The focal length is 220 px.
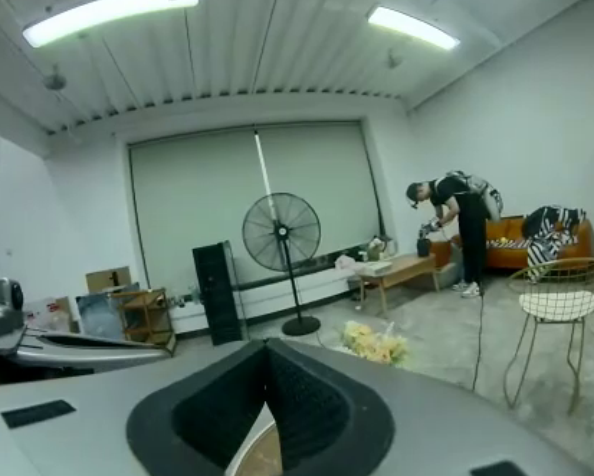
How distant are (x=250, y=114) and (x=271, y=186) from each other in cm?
95.0

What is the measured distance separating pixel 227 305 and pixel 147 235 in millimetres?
1317

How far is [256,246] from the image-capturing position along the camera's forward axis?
6.690 ft

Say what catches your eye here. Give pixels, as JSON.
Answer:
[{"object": "wire chair", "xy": [560, 299]}]

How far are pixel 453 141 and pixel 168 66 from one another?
377.9 centimetres

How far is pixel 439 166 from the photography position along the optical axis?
3139 millimetres

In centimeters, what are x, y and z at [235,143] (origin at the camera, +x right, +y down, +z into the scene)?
(-78.4, -124.6, 261.8)

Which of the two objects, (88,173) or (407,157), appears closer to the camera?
(88,173)

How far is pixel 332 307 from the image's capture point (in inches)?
102.73

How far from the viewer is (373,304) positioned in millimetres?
2433

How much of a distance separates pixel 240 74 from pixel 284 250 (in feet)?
6.56

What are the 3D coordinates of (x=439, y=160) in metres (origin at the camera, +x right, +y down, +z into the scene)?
(2.285, -1.203, 3.113)

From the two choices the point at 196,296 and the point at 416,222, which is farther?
the point at 416,222

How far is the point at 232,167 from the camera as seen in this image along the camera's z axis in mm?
2595

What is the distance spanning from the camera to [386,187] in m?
3.09

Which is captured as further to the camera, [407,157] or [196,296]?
[407,157]

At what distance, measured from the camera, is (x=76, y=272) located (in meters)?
1.78

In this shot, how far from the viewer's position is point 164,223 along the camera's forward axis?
2302mm
